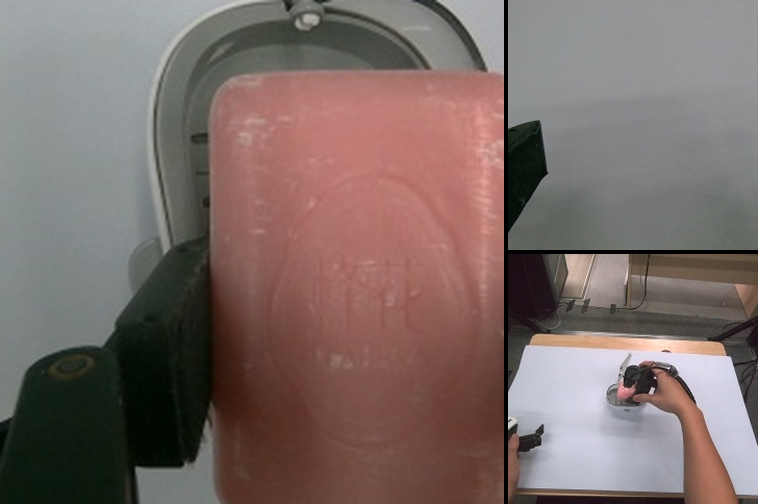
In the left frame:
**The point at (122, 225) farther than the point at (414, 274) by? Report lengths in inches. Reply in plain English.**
Behind the point at (414, 274), at a greater camera distance, sits the point at (122, 225), by 3.8 inches.

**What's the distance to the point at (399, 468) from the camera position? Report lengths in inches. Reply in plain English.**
The distance between the lens and the point at (399, 468) is 3.1 inches.

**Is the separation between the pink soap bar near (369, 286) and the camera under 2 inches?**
no

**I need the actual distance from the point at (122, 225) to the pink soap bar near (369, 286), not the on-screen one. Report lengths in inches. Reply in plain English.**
The distance of the point at (122, 225) from the pink soap bar near (369, 286) is about 4.5 inches.

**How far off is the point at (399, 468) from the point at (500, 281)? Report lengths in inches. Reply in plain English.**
The distance separating the point at (500, 281) and the point at (399, 468) is roughly 1.3 inches.

